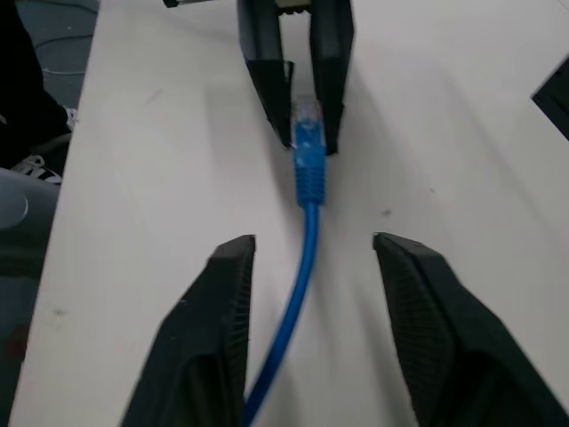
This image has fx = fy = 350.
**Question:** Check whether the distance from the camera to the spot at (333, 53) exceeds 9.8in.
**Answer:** no

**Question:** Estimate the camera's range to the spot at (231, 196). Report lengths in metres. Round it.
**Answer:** 0.18m

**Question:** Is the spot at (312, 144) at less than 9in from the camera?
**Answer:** yes

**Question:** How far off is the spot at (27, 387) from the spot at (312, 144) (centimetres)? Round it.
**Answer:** 15cm

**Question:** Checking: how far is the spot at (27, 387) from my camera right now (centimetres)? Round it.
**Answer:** 14cm

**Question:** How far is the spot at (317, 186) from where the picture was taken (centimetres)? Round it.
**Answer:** 13cm

